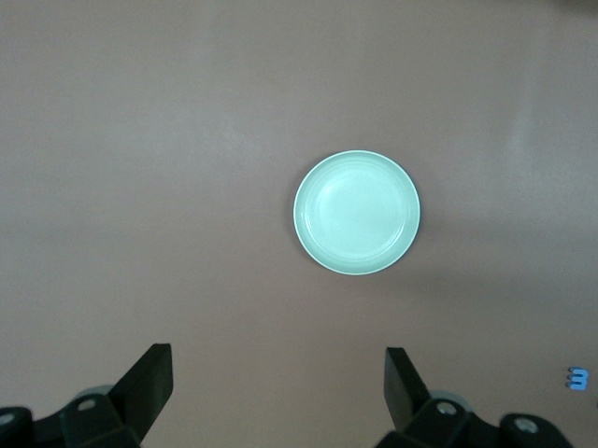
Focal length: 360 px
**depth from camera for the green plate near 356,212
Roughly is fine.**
Somewhere near 24 inches.

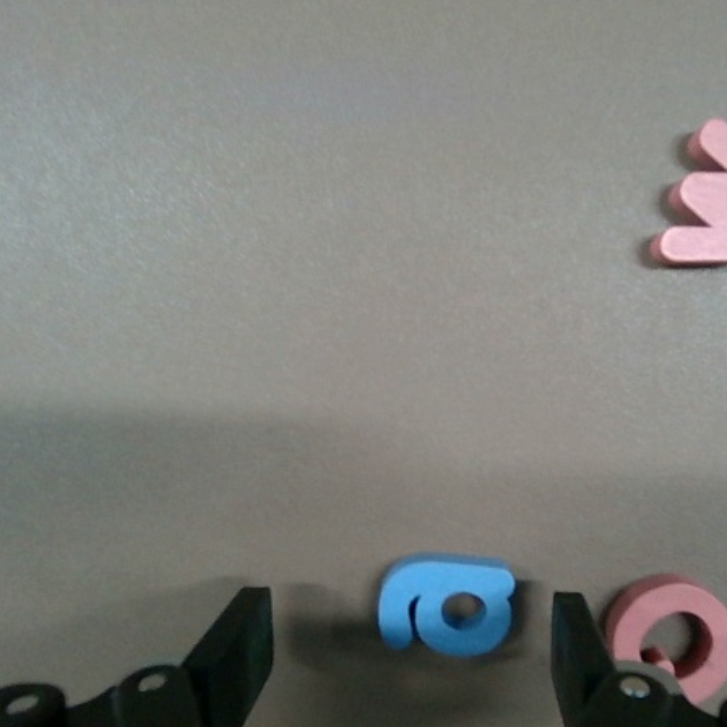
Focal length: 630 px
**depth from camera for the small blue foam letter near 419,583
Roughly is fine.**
Somewhere near 6 inches.

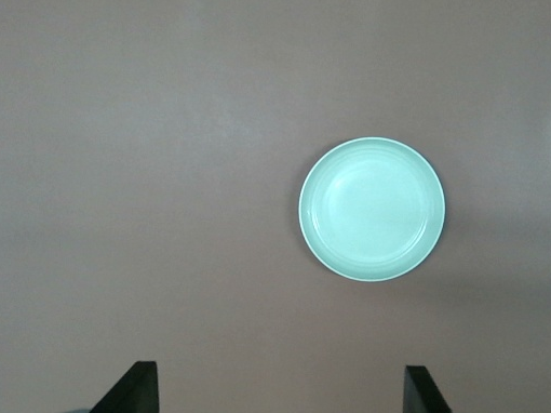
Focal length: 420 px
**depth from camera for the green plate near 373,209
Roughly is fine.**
Somewhere near 24 inches.

